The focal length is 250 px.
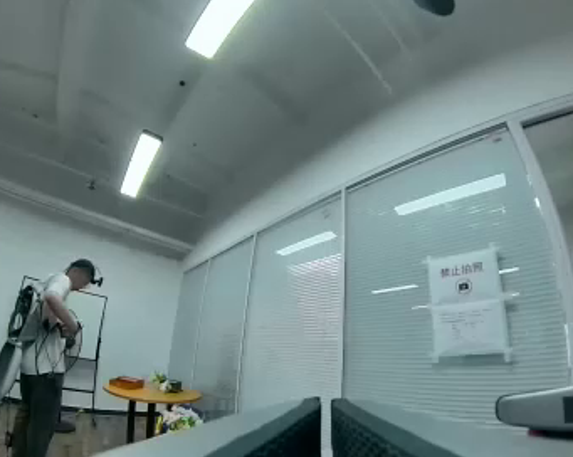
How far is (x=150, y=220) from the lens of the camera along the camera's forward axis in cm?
435.3

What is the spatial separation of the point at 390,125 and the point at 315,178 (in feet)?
2.429

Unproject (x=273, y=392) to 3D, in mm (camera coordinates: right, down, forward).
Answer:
(-129, 1185, 1623)

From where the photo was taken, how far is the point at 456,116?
128.5 cm

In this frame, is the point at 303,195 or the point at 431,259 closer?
the point at 431,259

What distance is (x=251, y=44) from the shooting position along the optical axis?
7.312 ft

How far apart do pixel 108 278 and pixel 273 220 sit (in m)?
3.170

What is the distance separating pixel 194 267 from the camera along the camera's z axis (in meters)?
3.948

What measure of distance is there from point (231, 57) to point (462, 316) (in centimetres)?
286.6

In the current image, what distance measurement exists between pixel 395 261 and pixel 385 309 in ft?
0.880

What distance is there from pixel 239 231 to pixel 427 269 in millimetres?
2241

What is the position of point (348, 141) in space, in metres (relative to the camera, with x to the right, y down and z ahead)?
(0.483, -0.708, 1.989)

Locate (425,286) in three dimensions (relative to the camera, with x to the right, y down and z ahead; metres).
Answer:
(0.663, 0.266, 1.072)

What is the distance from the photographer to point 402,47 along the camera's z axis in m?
1.818

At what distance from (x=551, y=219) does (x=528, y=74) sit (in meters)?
0.943

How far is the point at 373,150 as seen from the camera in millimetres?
1719

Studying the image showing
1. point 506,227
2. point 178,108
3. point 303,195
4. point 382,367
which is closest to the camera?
point 506,227

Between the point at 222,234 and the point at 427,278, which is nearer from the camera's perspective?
the point at 427,278

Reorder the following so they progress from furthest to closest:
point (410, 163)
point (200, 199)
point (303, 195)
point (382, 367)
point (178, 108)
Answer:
point (200, 199) > point (178, 108) > point (303, 195) > point (410, 163) > point (382, 367)

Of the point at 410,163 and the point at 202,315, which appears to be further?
the point at 202,315

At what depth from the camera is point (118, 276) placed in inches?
150.69

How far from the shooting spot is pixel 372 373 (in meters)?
1.107

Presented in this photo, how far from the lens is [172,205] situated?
12.365ft
